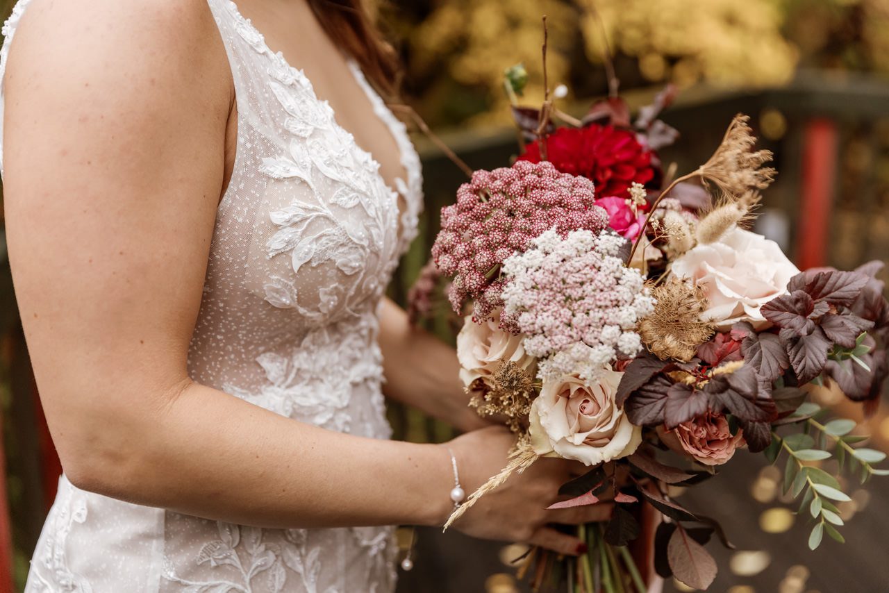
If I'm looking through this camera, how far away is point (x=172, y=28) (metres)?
0.624m
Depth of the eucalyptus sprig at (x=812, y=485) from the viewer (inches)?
27.8in
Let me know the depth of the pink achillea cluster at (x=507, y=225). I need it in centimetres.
68.0cm
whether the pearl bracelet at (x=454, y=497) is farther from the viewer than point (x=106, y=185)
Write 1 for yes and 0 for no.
1
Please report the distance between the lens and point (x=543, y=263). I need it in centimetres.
64.6cm
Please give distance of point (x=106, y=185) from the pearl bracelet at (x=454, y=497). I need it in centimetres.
28.5cm
